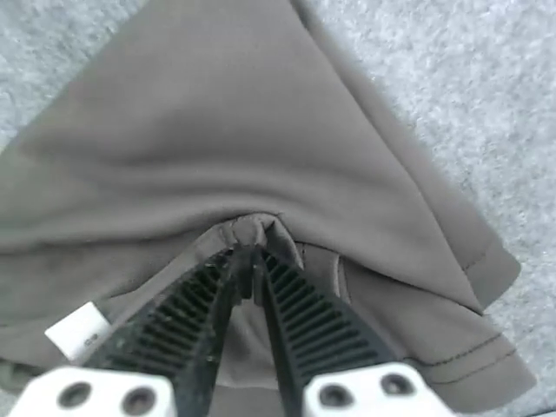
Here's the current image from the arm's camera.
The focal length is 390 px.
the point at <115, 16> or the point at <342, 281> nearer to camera The point at <115, 16>.
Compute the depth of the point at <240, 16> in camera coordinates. Somewhere near 12.1 cm.
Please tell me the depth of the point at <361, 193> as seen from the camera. About 13.8 cm from the camera.
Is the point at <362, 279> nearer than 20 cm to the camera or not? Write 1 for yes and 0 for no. 1
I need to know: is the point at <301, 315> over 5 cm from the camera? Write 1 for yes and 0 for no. 1
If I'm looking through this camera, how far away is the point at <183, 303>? The point at <183, 303> sits about 10.0 cm away.
